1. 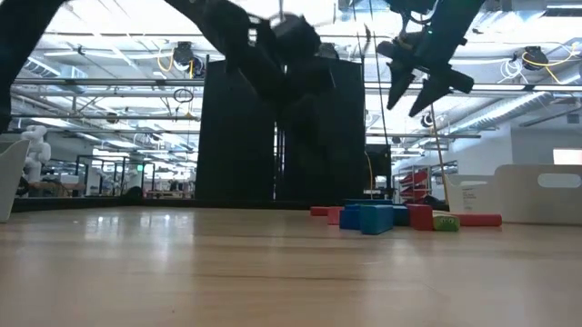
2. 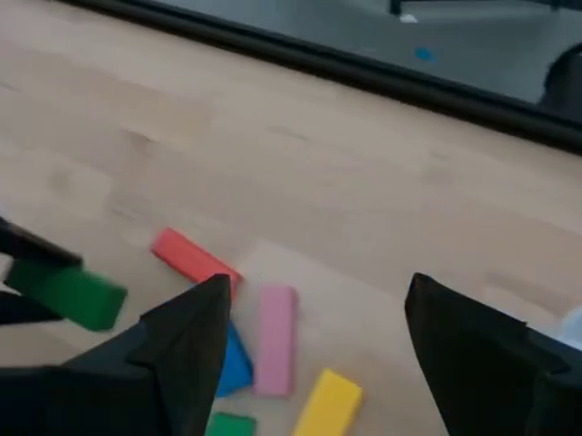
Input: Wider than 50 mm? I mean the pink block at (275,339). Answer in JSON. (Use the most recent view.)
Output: {"result": false}
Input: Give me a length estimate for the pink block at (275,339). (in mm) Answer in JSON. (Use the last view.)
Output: {"result_mm": 75}
